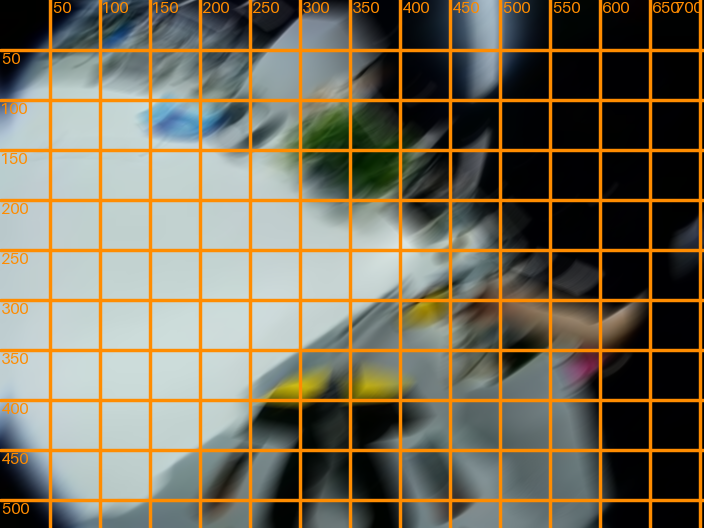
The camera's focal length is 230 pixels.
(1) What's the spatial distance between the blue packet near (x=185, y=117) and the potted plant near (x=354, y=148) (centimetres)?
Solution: roughly 44.9 cm
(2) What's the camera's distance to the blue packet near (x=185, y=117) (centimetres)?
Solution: roughly 33.6 cm
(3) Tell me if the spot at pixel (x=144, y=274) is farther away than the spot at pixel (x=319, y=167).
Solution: nope
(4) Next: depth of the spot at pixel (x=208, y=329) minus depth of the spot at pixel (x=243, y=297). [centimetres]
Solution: roughly -4.7 cm
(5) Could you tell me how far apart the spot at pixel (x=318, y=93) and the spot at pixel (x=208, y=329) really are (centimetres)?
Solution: roughly 175.8 cm
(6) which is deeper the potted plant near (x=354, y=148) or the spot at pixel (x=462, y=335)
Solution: the spot at pixel (x=462, y=335)
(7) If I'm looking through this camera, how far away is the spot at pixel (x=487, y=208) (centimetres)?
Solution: roughly 427.8 cm
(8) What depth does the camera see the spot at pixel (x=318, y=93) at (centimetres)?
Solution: roughly 132.3 cm
